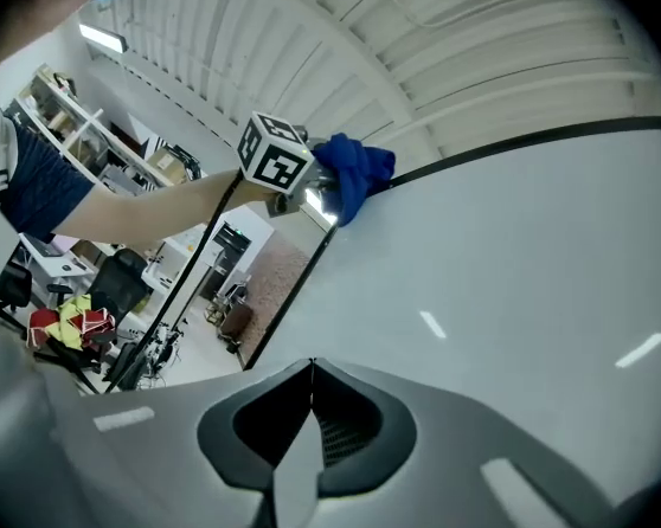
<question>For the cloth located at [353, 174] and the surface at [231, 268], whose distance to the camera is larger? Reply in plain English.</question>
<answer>the surface at [231, 268]</answer>
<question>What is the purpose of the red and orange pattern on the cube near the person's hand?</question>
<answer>The cube's pattern is black and white.</answer>
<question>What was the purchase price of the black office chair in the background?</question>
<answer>The price cannot be determined from the photo.</answer>
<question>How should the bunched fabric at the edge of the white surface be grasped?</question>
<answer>Pinch a loose fold gently but firmly.</answer>
